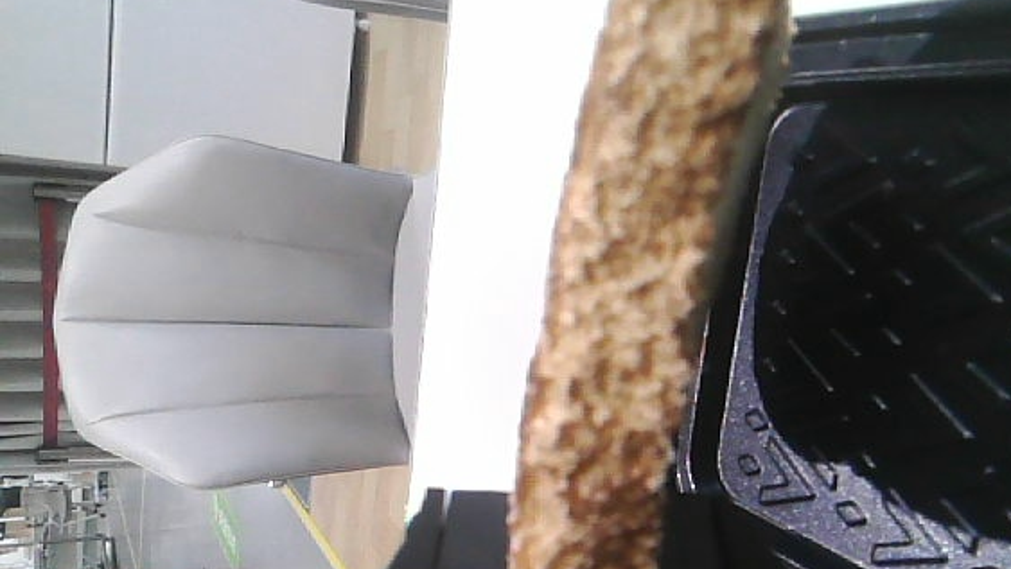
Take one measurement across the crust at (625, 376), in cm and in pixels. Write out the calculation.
True span: about 1.5 cm
Endpoints: (533, 354), (690, 392)
Span in pixels = sqrt((690 - 533)^2 + (392 - 354)^2) = 162 px
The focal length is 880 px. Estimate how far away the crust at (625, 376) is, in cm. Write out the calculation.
Depth = focal length * true span / span in pixels = 880 * 1.5 / 162 = 8.1 cm
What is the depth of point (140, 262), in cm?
125.3
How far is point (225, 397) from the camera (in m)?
1.272
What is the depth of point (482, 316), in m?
0.465
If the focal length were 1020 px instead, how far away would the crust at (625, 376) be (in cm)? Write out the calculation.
Depth = focal length * true span / span in pixels = 1020 * 1.5 / 162 = 9.4 cm
